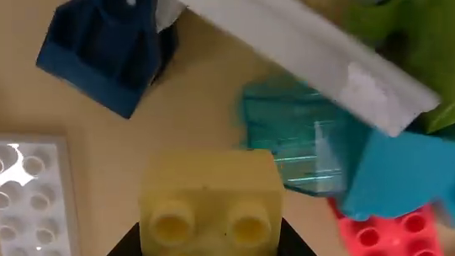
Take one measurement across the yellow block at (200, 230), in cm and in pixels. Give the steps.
Real size ≈ 3.2 cm
Opposite edges: (140, 230), (280, 230)
Size in the image = 280 - 140 = 140 px
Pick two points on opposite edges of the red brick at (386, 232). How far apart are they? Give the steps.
Real size ≈ 3.3 cm
Opposite edges: (345, 243), (434, 221)
Size in the image = sqrt((434 - 345)^2 + (243 - 221)^2) = 92 px
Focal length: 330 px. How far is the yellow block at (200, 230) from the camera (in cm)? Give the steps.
Distance = focal length * real size / size in the image = 330 * 3.2 / 140 = 7.5 cm
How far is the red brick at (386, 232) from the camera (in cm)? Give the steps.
Distance = focal length * real size / size in the image = 330 * 3.3 / 92 = 11.8 cm
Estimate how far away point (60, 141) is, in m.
0.135
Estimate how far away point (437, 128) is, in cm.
9.6
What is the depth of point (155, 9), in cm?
9.4
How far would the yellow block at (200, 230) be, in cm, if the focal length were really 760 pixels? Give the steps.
Distance = focal length * real size / size in the image = 760 * 3.2 / 140 = 17.4 cm
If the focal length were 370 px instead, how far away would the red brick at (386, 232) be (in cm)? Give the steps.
Distance = focal length * real size / size in the image = 370 * 3.3 / 92 = 13.3 cm
